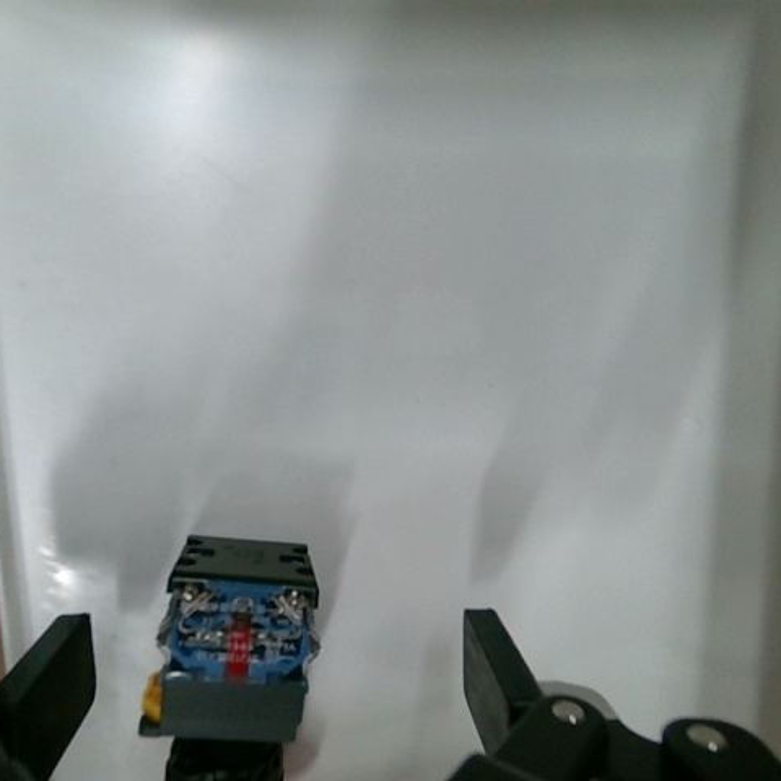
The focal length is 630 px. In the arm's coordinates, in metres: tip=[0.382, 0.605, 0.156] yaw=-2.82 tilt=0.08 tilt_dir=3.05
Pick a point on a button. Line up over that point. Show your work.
Button: pixel (238, 633)
Spot straight below the gripper: (277, 622)
Offset right in the image ~ -0.009 m
Offset up in the image ~ 0.006 m
Image right, in the arm's axes = (cos(yaw), sin(yaw)) = (cos(-2.82), sin(-2.82)) = (-0.949, -0.316)
Image up, in the arm's axes = (-sin(yaw), cos(yaw)) = (0.316, -0.949)
Move = offset right * image right + offset up * image up = -0.009 * (-0.949, -0.316) + 0.006 * (0.316, -0.949) = (0.010, -0.003) m
Goal = tip + move = (0.382, 0.605) + (0.010, -0.003) = (0.392, 0.602) m
Length of the move = sqrt(0.010**2 + (-0.003)**2) = 0.010 m
Lined up to begin with (within 0.02 m)? 0.010 < 0.02, so yes
